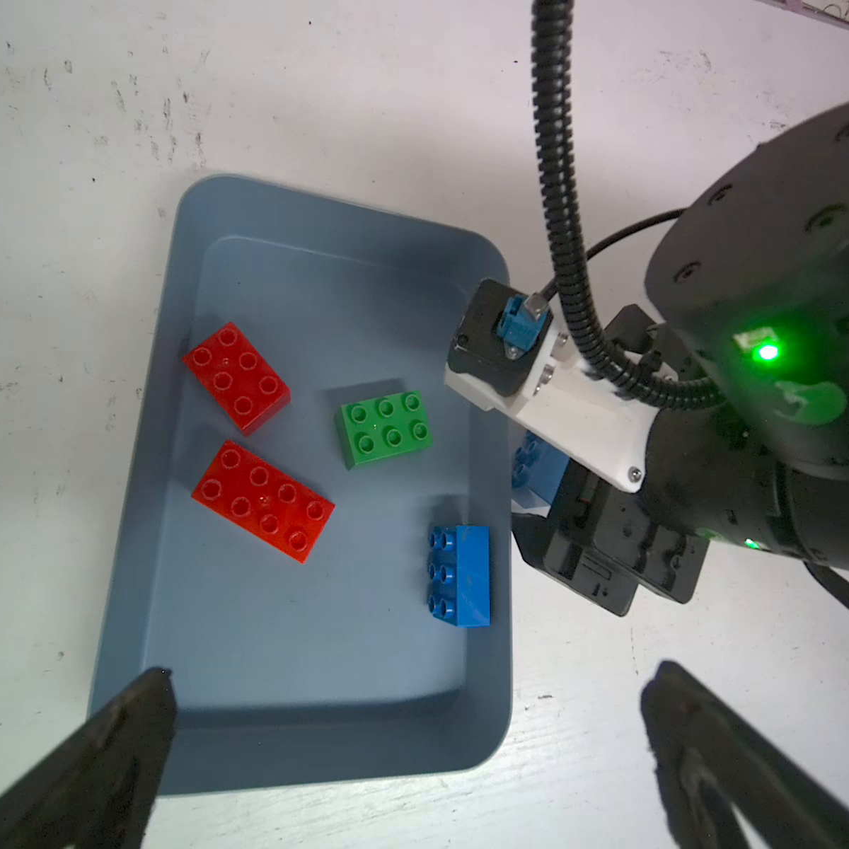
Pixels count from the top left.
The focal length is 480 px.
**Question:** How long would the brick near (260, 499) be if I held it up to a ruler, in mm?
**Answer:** 64 millimeters

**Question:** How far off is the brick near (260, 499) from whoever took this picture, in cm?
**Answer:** 23.9 centimeters

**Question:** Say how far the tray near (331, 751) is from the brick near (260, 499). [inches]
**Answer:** 4.6 inches

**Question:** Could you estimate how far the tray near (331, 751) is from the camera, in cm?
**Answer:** 22.7 centimeters

